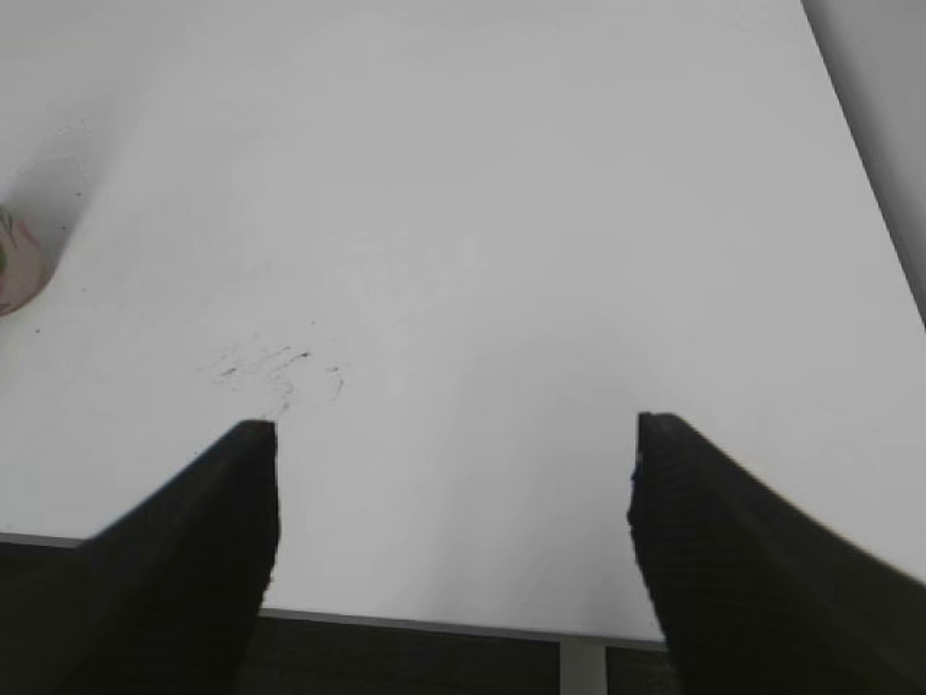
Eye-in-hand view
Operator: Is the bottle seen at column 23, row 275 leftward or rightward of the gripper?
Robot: left
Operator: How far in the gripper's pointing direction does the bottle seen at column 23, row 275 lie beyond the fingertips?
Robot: 30.4cm
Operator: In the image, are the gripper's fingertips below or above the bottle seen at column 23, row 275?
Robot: below
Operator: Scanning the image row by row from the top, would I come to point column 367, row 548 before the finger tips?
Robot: no
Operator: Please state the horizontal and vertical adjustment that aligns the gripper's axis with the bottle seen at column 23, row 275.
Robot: 25.2cm left / 7.8cm down
